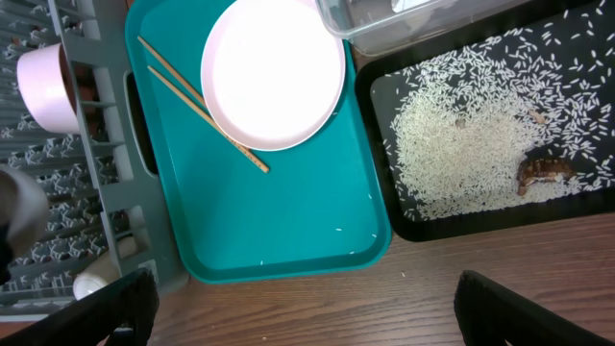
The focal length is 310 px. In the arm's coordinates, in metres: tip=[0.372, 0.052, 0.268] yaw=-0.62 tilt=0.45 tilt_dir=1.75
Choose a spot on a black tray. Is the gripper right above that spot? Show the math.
Black tray: pixel (588, 203)
Spot straight below the gripper: (384, 175)
Error right in the picture: about 0.180 m
Error up in the picture: about -0.016 m
Picture right, in the arm's axes = (cos(yaw), sin(yaw)) = (cos(-0.62), sin(-0.62)) = (0.814, -0.581)
Picture up, in the arm's axes = (-sin(yaw), cos(yaw)) = (0.581, 0.814)
Move = error right * picture right + error up * picture up = 0.180 * (0.814, -0.581) + (-0.016) * (0.581, 0.814) = (0.137, -0.118) m
Target = tip + move = (0.372, 0.052) + (0.137, -0.118) = (0.509, -0.066) m
Distance to move = sqrt(0.137^2 + (-0.118)^2) = 0.181 m
Lined up (within 0.02 m)? 0.181 >= 0.02, so no
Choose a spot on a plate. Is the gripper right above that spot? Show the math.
Plate: pixel (274, 61)
Spot straight below the gripper: (384, 175)
Error right in the picture: about -0.135 m
Error up in the picture: about 0.132 m
Picture right, in the arm's axes = (cos(yaw), sin(yaw)) = (cos(-0.62), sin(-0.62)) = (0.814, -0.581)
Picture up, in the arm's axes = (-sin(yaw), cos(yaw)) = (0.581, 0.814)
Move = error right * picture right + error up * picture up = -0.135 * (0.814, -0.581) + 0.132 * (0.581, 0.814) = (-0.033, 0.186) m
Target = tip + move = (0.372, 0.052) + (-0.033, 0.186) = (0.339, 0.238) m
Distance to move = sqrt((-0.033)^2 + 0.186^2) = 0.189 m
Lined up (within 0.02 m)? 0.189 >= 0.02, so no
